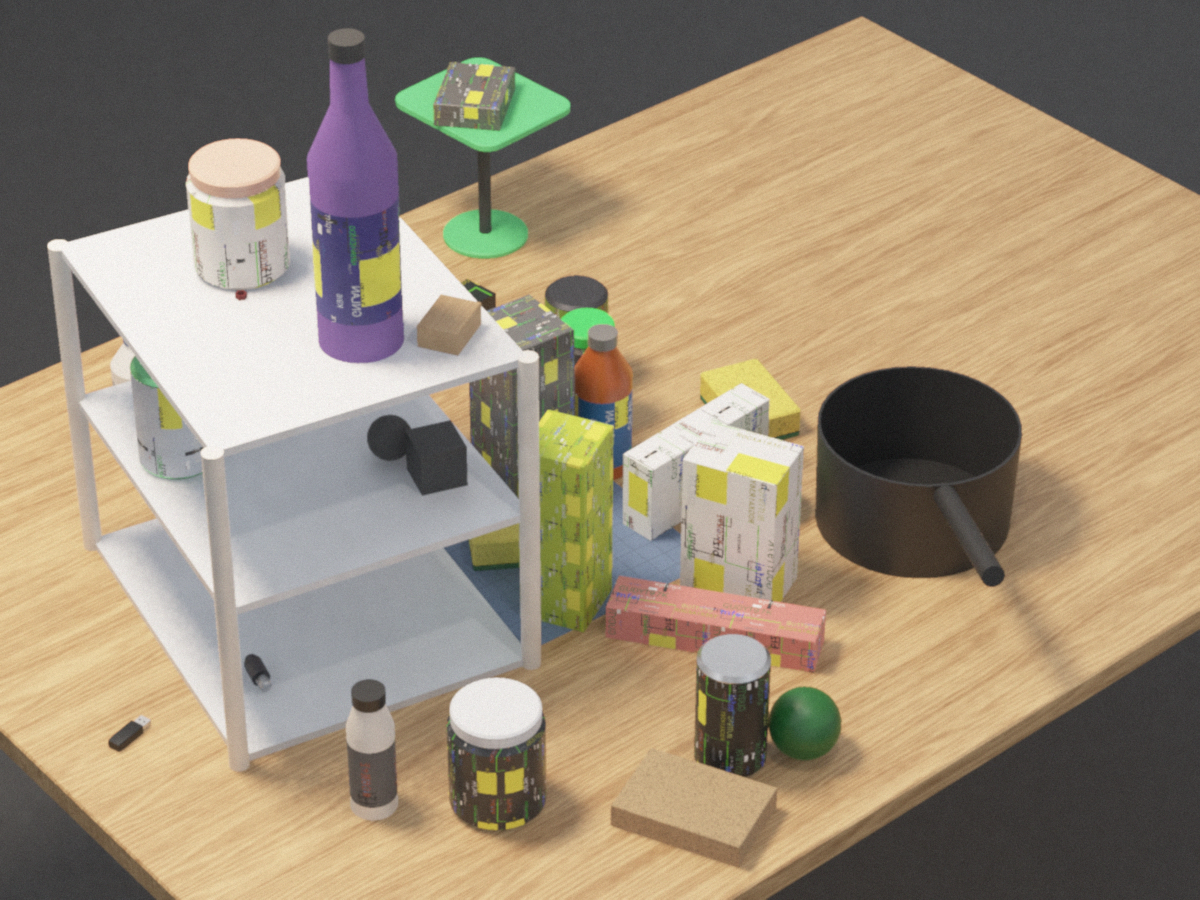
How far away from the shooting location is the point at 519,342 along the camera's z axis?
9.873 ft

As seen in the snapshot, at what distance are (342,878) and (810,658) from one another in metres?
0.502

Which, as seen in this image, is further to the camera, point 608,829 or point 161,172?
point 161,172

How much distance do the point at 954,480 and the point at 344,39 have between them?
0.902 m

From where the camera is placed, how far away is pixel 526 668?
2.936 m

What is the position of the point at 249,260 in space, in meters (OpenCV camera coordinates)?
(-0.313, -0.169, 2.793)

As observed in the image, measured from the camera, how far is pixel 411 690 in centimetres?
289.8

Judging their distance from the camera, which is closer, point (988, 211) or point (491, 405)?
point (491, 405)

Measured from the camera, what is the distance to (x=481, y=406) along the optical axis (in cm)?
308.4

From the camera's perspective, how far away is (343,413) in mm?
2667

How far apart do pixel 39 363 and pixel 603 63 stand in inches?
47.88

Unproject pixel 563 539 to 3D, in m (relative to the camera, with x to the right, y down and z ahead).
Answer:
(-0.034, 0.084, 2.921)

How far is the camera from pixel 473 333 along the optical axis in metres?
2.759

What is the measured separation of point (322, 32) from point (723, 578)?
259.8 cm

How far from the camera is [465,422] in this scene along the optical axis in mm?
3252

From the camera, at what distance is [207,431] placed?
2.643 m

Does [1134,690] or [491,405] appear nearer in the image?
[491,405]
